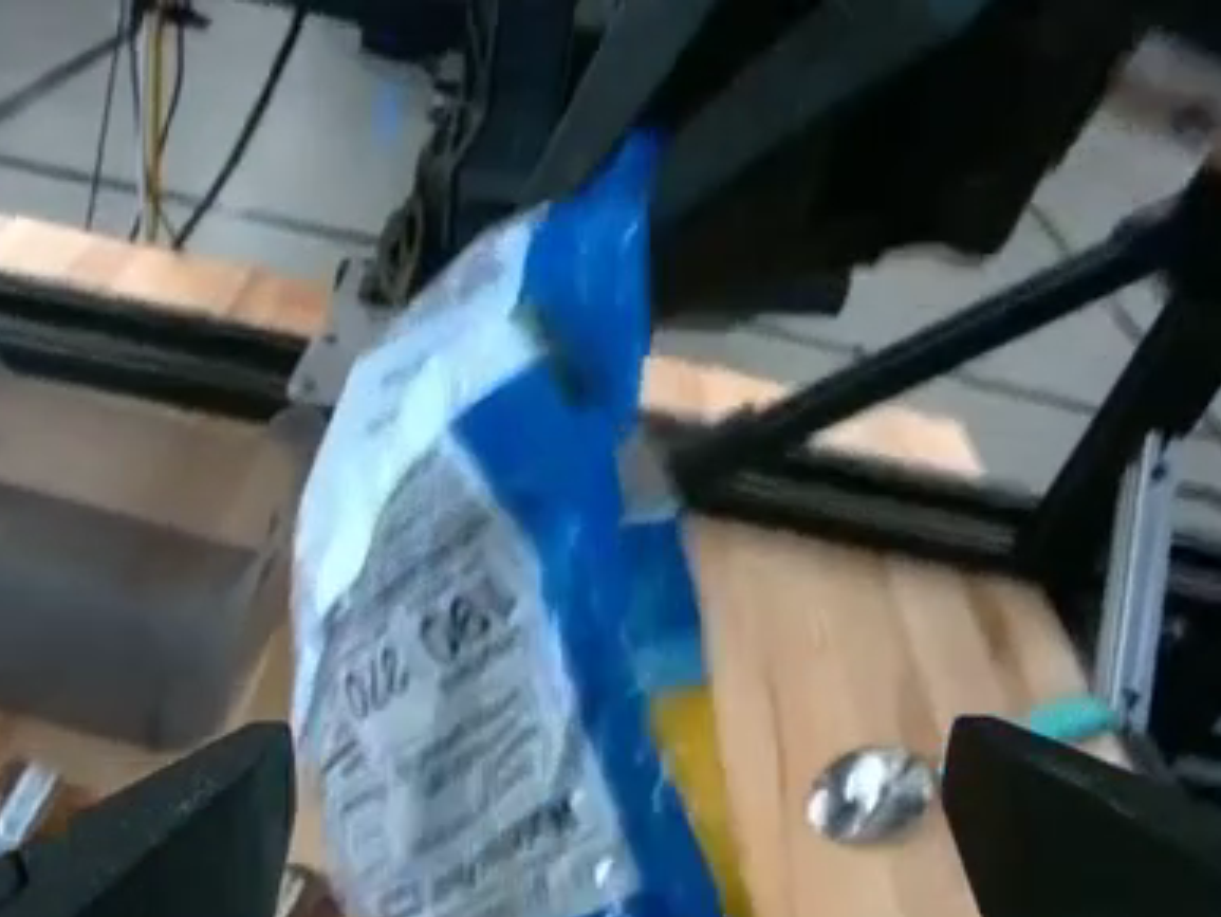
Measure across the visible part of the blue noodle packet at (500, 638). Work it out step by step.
Physical size ≈ 4.6 cm
Endpoints: (296, 676), (696, 603)
Apparent size = √((696 − 296)² + (676 − 603)²) = 407 px
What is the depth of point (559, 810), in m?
0.10
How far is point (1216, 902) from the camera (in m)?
0.07
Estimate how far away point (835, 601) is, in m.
0.55
